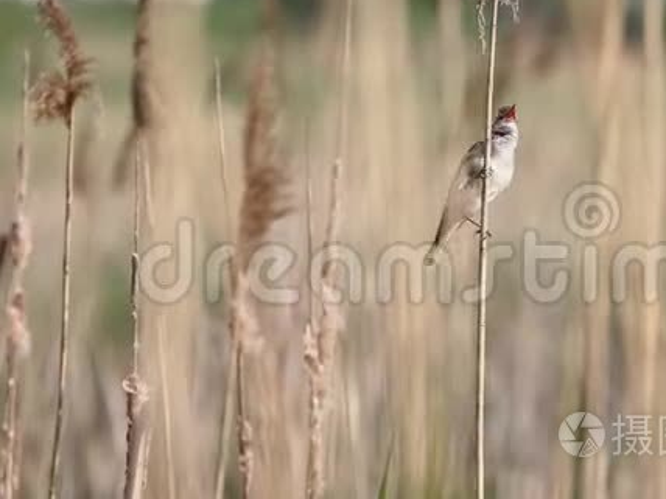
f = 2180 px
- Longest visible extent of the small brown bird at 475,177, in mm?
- 180 mm
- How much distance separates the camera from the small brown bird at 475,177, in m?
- 2.128 m
